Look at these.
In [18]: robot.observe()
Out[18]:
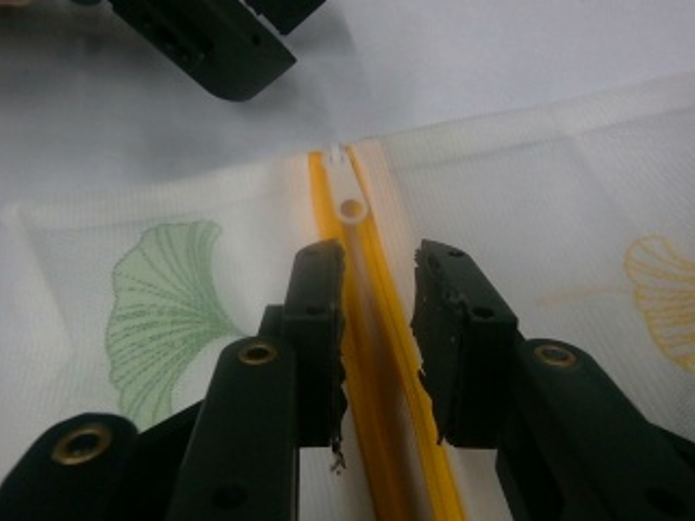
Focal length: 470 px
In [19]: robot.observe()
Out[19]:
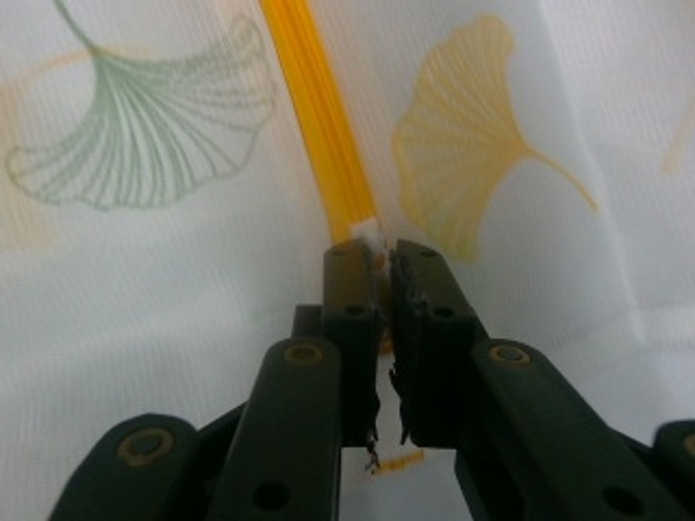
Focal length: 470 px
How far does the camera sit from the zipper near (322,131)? 10.1 cm.
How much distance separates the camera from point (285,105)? 10.1 cm.
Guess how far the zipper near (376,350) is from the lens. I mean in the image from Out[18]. 10.1 cm.
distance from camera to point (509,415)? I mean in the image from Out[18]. 7.1 cm.
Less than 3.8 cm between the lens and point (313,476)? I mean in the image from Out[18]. No.
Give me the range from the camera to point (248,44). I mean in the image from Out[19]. 10.7 cm.
